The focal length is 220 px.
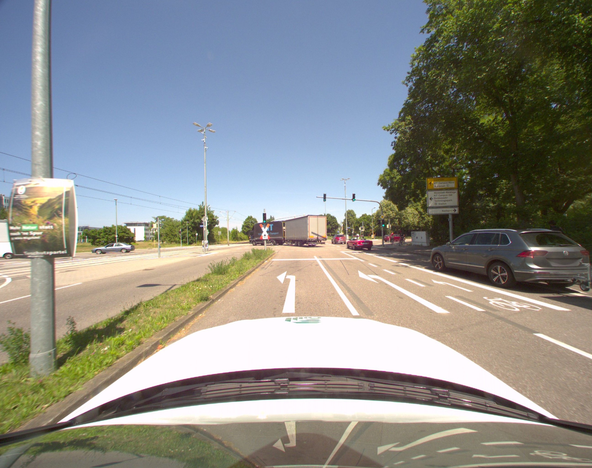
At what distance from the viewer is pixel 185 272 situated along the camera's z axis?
32.6 feet

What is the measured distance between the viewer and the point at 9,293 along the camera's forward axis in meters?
6.76

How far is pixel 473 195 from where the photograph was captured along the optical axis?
20.1 m

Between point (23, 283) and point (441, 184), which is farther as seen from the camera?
point (441, 184)

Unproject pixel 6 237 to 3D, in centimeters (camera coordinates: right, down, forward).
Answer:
(-5281, 84, 3986)

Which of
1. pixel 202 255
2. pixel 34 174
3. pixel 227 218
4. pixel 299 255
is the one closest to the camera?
pixel 34 174

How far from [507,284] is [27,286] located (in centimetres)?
1523

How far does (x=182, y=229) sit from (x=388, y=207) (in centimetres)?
5336

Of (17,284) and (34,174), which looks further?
(17,284)

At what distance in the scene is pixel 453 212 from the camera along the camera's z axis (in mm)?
16496

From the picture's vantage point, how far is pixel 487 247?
21.9ft

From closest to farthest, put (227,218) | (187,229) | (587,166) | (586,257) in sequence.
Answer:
(586,257) < (587,166) < (227,218) < (187,229)

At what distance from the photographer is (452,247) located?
319 inches

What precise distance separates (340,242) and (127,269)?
94.2 ft

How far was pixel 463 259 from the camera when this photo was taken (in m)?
7.59

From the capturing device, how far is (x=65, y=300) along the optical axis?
5.61 m

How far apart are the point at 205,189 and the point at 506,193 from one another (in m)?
27.1

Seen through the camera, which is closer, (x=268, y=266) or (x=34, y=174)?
(x=34, y=174)

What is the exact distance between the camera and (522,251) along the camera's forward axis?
5.70 metres

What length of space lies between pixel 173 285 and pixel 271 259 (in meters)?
6.88

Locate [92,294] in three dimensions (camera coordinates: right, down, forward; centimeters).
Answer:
(-584, 171, 623)

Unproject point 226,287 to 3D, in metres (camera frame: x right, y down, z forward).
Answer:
(-2.03, 1.49, 6.10)

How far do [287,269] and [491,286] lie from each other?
683 centimetres
